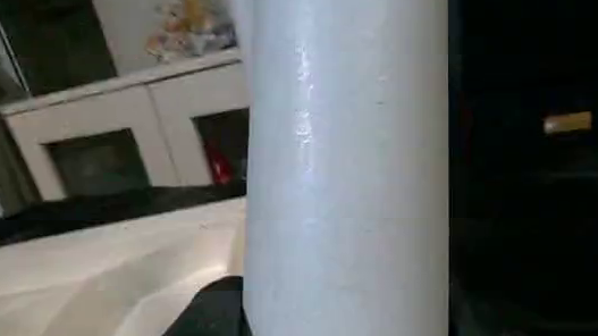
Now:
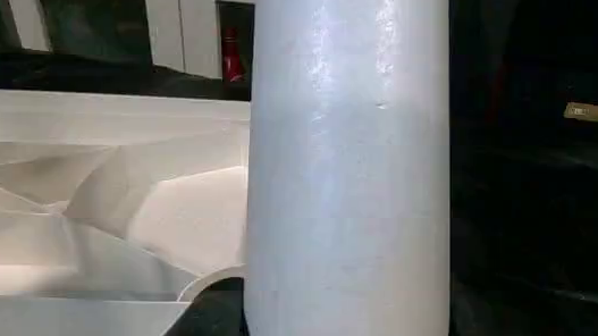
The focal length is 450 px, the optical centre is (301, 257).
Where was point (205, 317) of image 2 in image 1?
on the gripper
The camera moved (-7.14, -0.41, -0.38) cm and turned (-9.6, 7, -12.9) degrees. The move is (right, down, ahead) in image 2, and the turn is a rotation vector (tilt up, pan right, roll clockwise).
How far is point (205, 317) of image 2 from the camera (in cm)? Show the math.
In image 1: it moves with the camera, so can't triangulate
Depth by eye ≈ 8.8 cm
